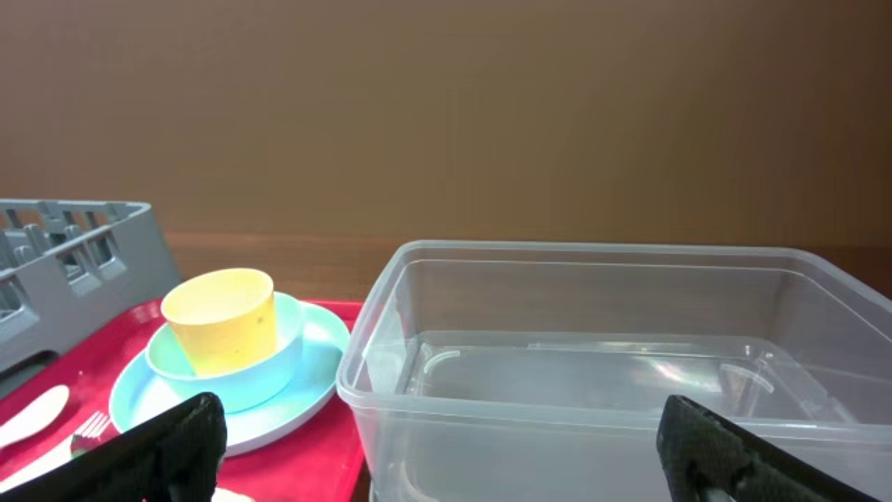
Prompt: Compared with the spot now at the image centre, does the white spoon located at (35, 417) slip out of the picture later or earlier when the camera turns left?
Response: Later

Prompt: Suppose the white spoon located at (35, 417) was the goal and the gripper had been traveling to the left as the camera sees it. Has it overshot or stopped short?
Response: Stopped short

